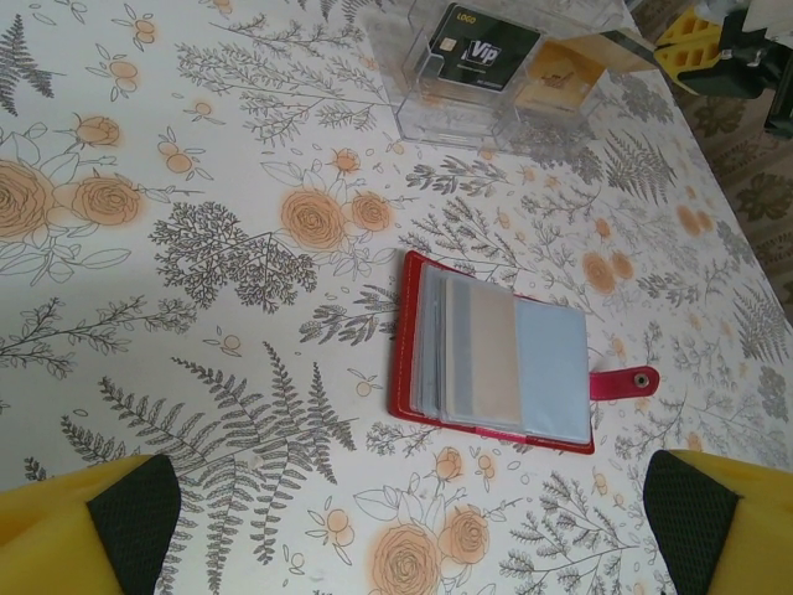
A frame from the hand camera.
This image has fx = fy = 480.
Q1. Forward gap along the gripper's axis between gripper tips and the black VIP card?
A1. 32.9 centimetres

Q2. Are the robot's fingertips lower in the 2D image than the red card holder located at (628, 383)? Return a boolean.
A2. true

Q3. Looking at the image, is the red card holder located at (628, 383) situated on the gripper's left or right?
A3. right

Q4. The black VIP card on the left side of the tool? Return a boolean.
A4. false

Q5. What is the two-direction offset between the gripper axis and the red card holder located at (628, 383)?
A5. 16.0 centimetres right, 13.2 centimetres down

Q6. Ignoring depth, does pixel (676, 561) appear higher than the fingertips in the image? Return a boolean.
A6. false

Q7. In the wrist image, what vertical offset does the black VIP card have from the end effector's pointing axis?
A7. 8.3 centimetres up

